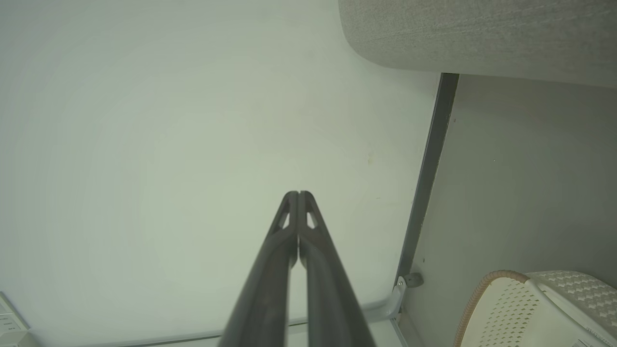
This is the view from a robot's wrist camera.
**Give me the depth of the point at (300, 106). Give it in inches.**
21.2 inches.

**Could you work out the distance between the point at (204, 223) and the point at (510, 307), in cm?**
71.5 centimeters.

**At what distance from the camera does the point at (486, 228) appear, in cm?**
54.3 centimeters.

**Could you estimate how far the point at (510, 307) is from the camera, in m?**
0.417 meters.

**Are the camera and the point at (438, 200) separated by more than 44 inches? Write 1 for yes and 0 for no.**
0

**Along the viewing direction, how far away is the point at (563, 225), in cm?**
38.5 centimeters.

